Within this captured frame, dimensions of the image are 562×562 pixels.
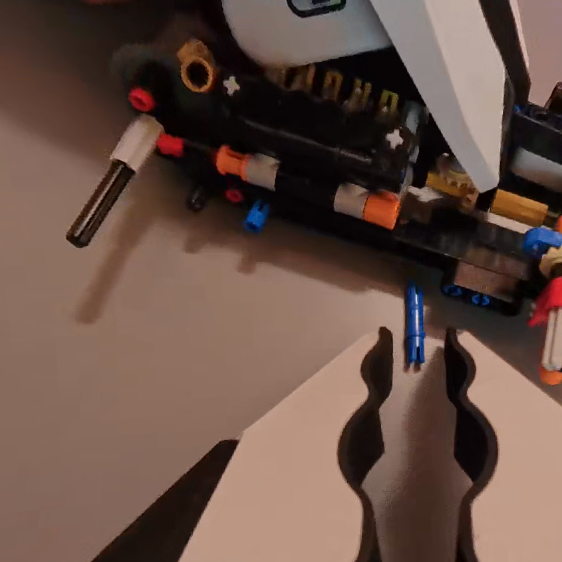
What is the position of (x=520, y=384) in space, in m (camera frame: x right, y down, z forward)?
(0.048, 0.021, 0.099)

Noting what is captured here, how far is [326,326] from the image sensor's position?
157 mm

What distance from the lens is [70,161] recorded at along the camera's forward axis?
0.185 meters

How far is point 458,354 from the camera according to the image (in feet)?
0.373

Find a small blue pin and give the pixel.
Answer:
(414, 321)

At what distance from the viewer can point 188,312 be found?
0.533 ft

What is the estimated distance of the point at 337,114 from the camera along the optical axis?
0.145 meters

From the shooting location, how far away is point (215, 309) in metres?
0.162

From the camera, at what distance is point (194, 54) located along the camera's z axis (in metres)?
0.152

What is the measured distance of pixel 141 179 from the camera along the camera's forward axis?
181 mm
